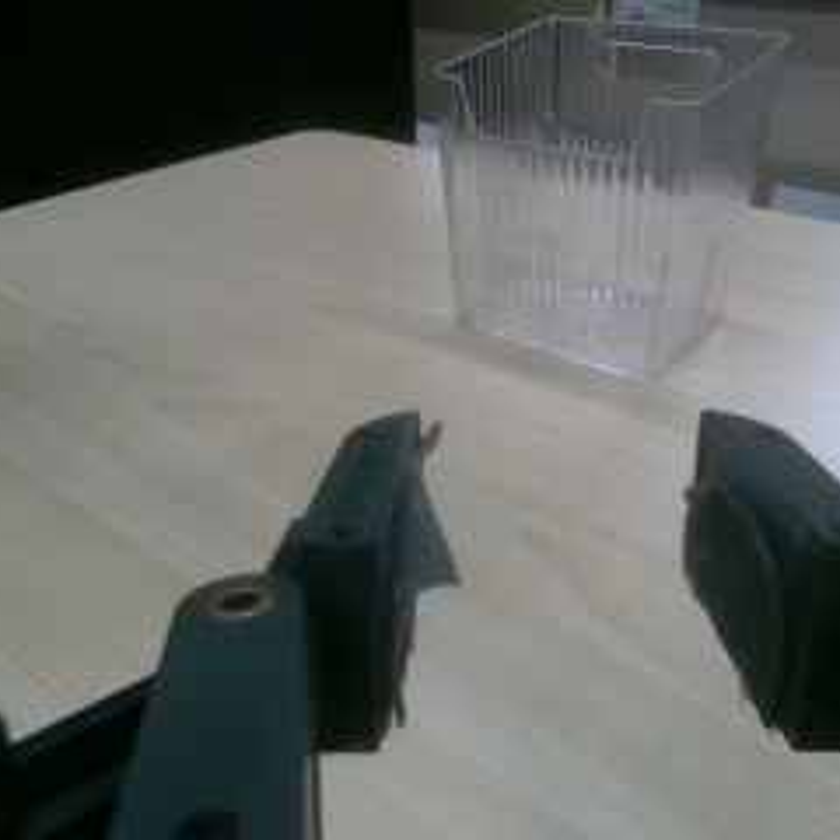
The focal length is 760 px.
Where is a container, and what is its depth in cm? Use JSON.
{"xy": [600, 113], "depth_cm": 34.0}
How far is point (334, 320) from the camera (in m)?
0.344
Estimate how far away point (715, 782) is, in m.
0.164
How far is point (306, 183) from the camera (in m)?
0.499
